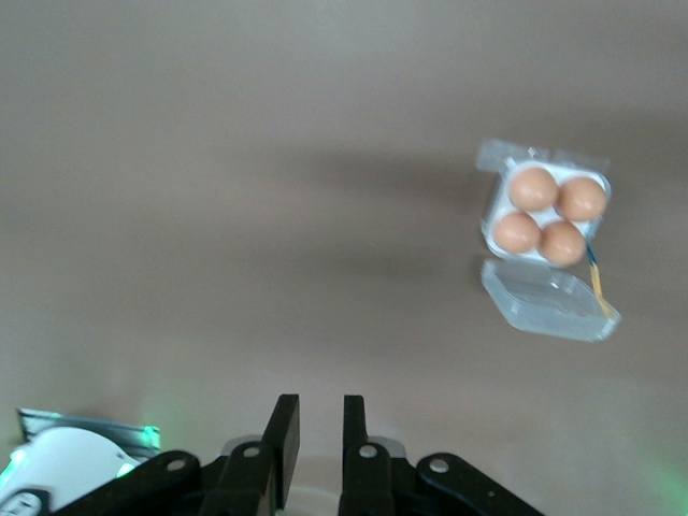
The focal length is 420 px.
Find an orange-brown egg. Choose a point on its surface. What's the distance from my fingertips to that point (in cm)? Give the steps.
Where the fingertips would meet: at (321, 420), depth ≈ 16.4 cm
Orange-brown egg: at (517, 231), depth ≈ 39.6 cm
Ahead = object depth − fingertip depth = 39.6 − 16.4 = 23.2 cm
Right of the fingertips ≈ 17.3 cm
Down from the fingertips ≈ -9.2 cm
Total distance = √(ahead² + right² + down²) = √(23.2² + 17.3² + (-9.2)²) = 30.4 cm
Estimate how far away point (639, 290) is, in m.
0.475
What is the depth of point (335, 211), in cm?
44.2
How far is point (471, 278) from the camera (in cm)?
47.4
